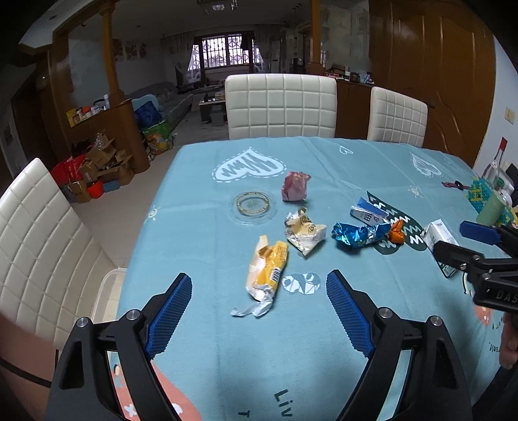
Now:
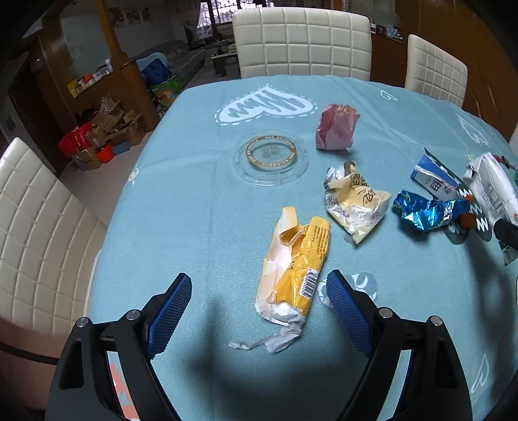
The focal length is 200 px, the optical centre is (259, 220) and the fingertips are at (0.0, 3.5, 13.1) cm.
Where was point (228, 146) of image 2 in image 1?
[223, 198]
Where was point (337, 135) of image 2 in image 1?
[295, 191]
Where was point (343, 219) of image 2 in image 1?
[296, 242]
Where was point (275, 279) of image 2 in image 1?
[256, 274]
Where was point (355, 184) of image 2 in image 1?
[303, 221]
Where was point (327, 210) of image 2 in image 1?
[287, 238]
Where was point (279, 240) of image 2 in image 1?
[257, 254]
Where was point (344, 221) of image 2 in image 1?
[297, 244]
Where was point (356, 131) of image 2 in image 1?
[311, 187]
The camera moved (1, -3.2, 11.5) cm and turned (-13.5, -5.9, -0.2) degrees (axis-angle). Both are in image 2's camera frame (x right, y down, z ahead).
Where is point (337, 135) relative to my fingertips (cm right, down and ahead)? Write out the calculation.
In image 1: (295, 191)
Lens distortion: too large to triangulate
Estimated depth ~ 19.1 cm
Right of the camera ~ 8.5 cm
Down from the camera ~ -9.2 cm
From the fingertips = (right, down, depth) - fingertips = (8.5, -9.2, 19.1) - (0.0, 3.5, 13.1) = (8.5, -12.7, 6.0) cm
Between the fingers? no
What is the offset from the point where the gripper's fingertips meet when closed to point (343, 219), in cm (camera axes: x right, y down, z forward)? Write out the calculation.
In image 1: (296, 242)
Lens distortion: too large to triangulate
Estimated depth ~ 16.0 cm
Right of the camera ~ 7.2 cm
Down from the camera ~ -0.1 cm
From the fingertips = (right, down, depth) - fingertips = (7.2, -0.1, 16.0) - (0.0, 3.5, 13.1) = (7.2, -3.6, 2.9) cm
Between the fingers? no
